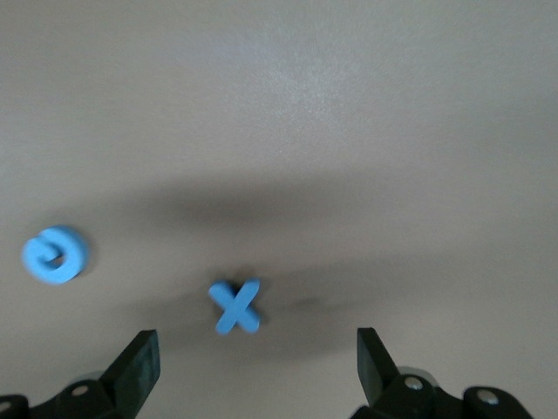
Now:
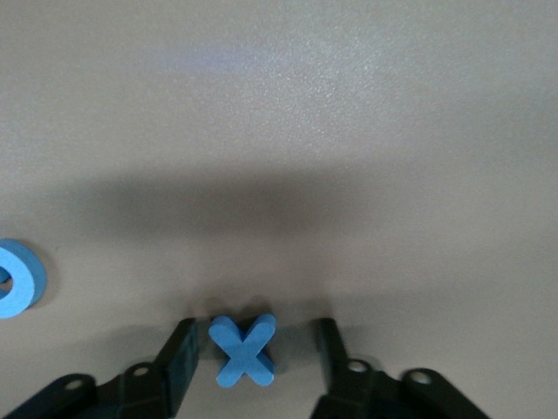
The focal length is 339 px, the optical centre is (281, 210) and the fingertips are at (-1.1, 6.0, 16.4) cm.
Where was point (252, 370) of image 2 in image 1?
[242, 320]
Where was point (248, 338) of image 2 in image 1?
[238, 296]
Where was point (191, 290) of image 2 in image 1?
[200, 263]
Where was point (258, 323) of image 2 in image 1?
[246, 284]
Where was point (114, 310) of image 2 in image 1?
[141, 279]
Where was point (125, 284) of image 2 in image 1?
[151, 259]
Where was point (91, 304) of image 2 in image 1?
[122, 274]
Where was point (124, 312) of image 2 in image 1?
[147, 281]
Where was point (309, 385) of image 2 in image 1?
[287, 330]
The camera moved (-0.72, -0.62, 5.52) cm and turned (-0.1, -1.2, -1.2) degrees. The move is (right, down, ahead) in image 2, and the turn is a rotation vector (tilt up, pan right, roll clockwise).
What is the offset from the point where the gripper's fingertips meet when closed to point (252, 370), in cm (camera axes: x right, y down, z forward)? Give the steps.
In image 1: (242, 320)
Lens distortion: small
Corrected for the turn = (242, 320) rotated by (0.1, 1.2, 1.2) degrees = (247, 318)
Shift in y = 318 − 370 = -52 px
Pixels from centre = 318 − 210 = 108 px
Depth = (focal length × move down − pixels from centre × move ahead) ÷ shift = (339 × (-0.62) − 108 × 5.52) ÷ (-52) = (-210.18 − 596.16) ÷ (-52) = -806.34 ÷ (-52) = 15.5 cm
Right of the camera = (x − centre x) × depth ÷ focal length = (252 − 281) × 15.5 ÷ 339 = -1.3 cm
Down from the camera = (y − centre y) × depth ÷ focal length = (370 − 210) × 15.5 ÷ 339 = 7.3 cm
Offset = (right, down, depth) − fingertips = (-1.3, 7.3, 15.5) − (-1.1, 6.0, 16.4) = (-0.2, 1.3, -0.9) cm
Between the fingers? maybe
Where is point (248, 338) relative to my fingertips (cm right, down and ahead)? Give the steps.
In image 1: (238, 296)
Lens distortion: small
Corrected for the turn = (238, 296) rotated by (0.1, 1.2, 1.2) degrees = (243, 294)
Shift in y = 294 − 338 = -44 px
Pixels from centre = 294 − 210 = 84 px
Depth = (focal length × move down − pixels from centre × move ahead) ÷ shift = (339 × (-0.62) − 84 × 5.52) ÷ (-44) = (-210.18 − 463.68) ÷ (-44) = -673.86 ÷ (-44) = 15.3 cm
Right of the camera = (x − centre x) × depth ÷ focal length = (248 − 281) × 15.3 ÷ 339 = -1.5 cm
Down from the camera = (y − centre y) × depth ÷ focal length = (338 − 210) × 15.3 ÷ 339 = 5.8 cm
Offset = (right, down, depth) − fingertips = (-1.5, 5.8, 15.3) − (-1.1, 6.0, 16.4) = (-0.4, -0.2, -1.1) cm
Between the fingers? yes
